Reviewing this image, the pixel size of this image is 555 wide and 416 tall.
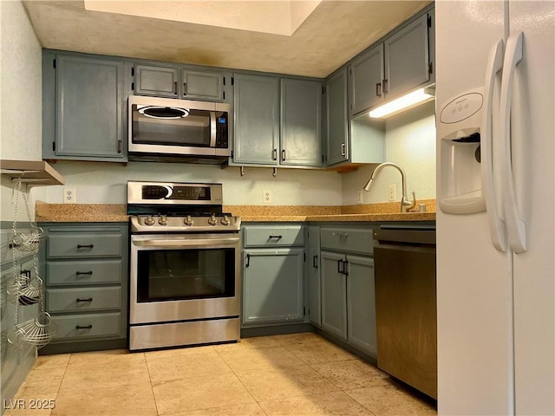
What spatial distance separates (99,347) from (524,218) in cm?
273

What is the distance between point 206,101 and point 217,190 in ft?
2.34

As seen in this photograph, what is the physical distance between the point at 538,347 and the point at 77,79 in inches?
129

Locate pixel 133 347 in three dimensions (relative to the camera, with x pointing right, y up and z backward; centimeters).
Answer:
(-94, -92, -294)

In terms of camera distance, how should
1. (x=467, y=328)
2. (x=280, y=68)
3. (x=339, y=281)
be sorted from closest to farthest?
(x=467, y=328)
(x=339, y=281)
(x=280, y=68)

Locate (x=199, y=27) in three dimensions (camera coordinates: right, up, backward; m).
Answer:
(-0.50, 1.16, -2.88)

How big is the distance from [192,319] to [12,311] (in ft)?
3.93

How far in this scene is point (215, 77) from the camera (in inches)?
141

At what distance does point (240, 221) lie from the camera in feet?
10.6

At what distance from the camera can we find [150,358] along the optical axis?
111 inches

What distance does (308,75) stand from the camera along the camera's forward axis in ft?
12.5

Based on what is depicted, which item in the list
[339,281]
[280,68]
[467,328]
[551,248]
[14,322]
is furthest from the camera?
[280,68]

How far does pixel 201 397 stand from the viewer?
2.16 m

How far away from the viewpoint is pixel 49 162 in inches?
132

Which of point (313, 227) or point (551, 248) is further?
point (313, 227)

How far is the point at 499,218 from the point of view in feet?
3.92

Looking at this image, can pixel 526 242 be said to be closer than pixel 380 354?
Yes

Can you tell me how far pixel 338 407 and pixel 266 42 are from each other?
7.72 ft

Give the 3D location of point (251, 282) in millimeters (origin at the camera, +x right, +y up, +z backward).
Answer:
(-193, -542, -3275)

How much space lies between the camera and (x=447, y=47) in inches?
56.7

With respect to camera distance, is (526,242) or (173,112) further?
(173,112)

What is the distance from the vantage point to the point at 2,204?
6.57ft

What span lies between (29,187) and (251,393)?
70.4 inches
